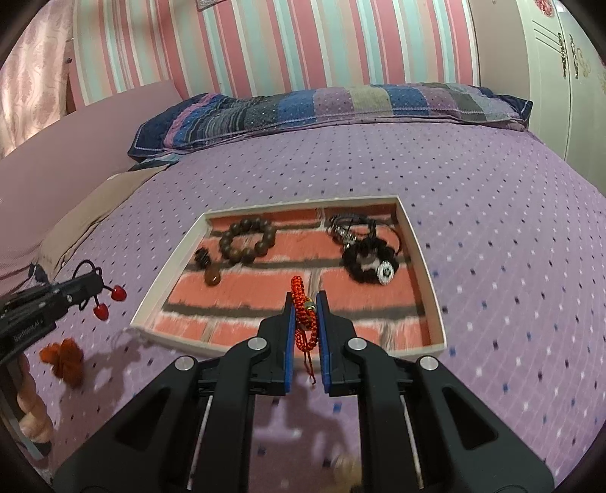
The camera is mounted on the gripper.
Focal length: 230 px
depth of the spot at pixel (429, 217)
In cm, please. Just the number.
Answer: 33
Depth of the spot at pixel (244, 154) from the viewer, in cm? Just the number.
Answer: 78
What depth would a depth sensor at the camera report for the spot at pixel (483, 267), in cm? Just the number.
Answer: 23
